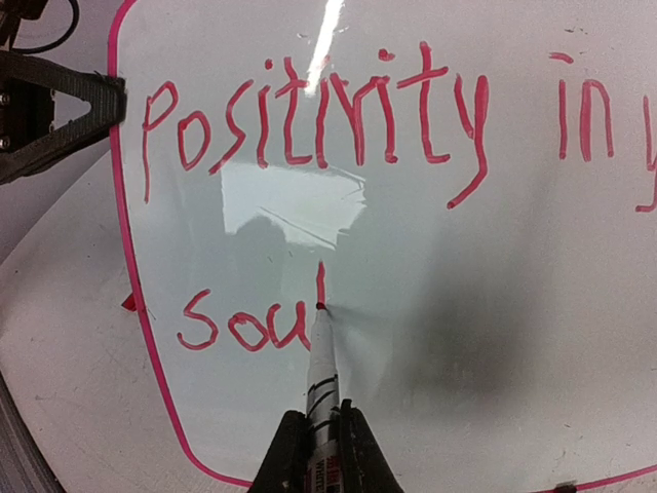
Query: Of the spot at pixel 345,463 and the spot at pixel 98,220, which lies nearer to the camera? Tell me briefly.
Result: Closer: the spot at pixel 345,463
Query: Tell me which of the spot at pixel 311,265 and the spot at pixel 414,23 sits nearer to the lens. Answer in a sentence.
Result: The spot at pixel 414,23 is nearer.
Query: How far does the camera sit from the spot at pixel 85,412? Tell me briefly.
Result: Somewhere near 0.254 meters.
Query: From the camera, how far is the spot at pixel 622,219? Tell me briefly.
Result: 0.103 meters from the camera.
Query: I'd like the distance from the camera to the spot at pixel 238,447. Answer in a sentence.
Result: The depth is 0.169 meters.
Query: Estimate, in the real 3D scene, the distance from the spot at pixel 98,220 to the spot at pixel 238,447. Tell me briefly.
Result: approx 0.413 meters
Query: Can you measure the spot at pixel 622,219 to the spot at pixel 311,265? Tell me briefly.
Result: Estimated: 0.126 meters.
